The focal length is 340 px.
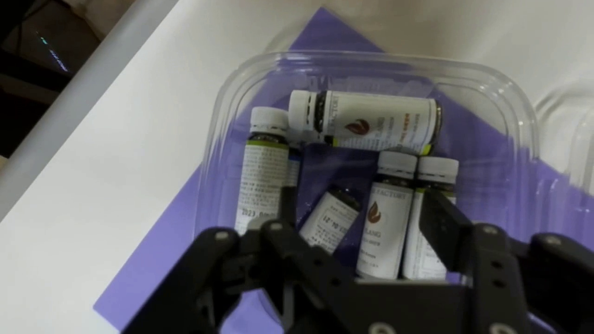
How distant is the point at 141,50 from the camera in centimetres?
24.3

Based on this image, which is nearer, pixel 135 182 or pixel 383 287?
pixel 383 287

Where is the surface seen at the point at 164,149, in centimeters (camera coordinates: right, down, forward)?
(-9.4, -1.4, 23.7)

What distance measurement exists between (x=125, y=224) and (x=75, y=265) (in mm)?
47

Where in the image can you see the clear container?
(408,61)

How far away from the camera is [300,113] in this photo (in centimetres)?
18.6

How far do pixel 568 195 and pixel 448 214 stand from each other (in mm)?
127

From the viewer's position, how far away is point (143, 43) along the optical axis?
0.796 feet

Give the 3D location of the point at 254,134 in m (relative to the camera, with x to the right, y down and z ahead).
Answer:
(-0.025, -0.019, 0.190)

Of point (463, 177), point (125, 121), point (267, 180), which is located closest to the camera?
point (267, 180)

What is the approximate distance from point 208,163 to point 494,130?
0.19m

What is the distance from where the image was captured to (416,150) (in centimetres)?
18.9

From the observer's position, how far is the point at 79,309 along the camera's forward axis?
0.782ft

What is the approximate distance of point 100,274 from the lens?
0.24 meters

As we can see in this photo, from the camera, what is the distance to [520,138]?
21.4 cm

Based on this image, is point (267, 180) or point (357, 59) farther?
point (357, 59)

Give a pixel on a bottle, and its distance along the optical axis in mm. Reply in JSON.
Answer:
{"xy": [387, 227], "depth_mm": 192}

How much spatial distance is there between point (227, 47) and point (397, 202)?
15.4cm

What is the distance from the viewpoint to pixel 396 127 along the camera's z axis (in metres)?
0.18
